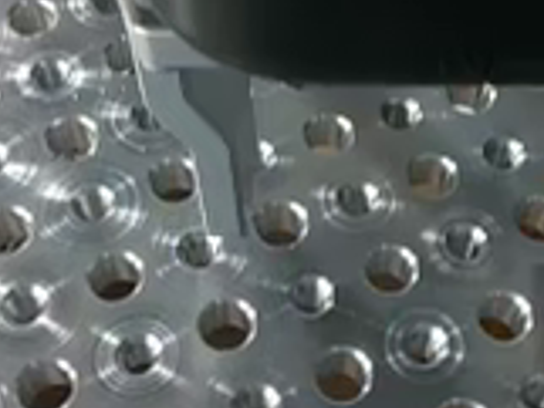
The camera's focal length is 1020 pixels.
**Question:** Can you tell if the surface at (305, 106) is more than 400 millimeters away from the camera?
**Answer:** Nope.

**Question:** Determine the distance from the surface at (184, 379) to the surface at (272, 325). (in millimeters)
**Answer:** Close to 16 millimeters.

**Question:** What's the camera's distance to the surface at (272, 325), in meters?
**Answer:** Estimated at 0.166 meters.

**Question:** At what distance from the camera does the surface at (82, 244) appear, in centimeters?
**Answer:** 17.3 centimeters.

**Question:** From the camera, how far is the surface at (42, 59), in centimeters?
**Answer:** Maybe 19.1 centimeters.

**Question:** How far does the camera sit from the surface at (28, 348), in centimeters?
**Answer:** Depth: 16.4 centimeters.

